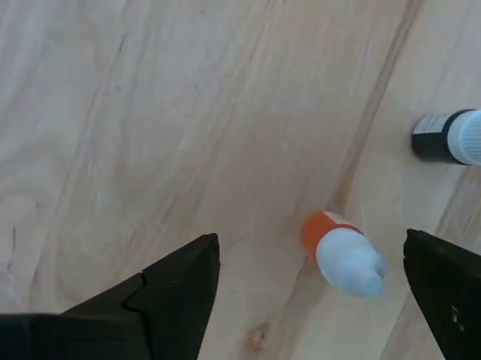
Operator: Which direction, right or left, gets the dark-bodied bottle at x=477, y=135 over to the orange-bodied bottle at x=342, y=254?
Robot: left
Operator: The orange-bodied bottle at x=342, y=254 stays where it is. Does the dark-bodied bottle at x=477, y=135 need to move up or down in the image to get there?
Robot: down
